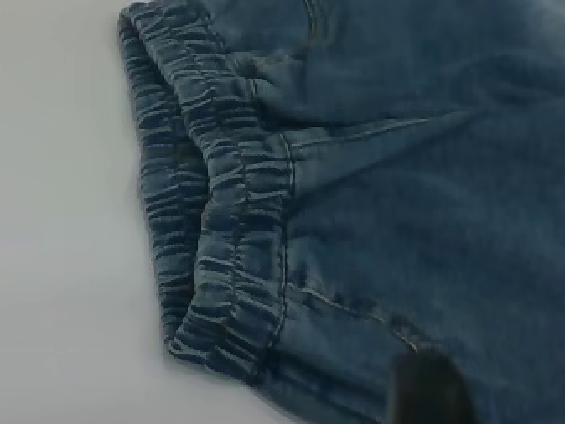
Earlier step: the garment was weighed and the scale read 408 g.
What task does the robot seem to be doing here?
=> It seems to be handling a piece of clothing laid on a flat surface, perhaps to fold or arrange it.
How far does the camera sit from point (525, 309)? Round it.
=> approximately 50 cm
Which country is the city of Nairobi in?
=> Nairobi is in Kenya.
How distant is the waistband at (222, 222) from point (312, 255)? Round it.
=> approximately 5 cm
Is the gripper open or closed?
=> Can't tell from this view
How far away from the viewer does the waistband at (222, 222) sit? Round it.
=> approximately 50 cm
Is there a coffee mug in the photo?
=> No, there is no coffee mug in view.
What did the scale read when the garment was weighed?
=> The scale read 408 g.
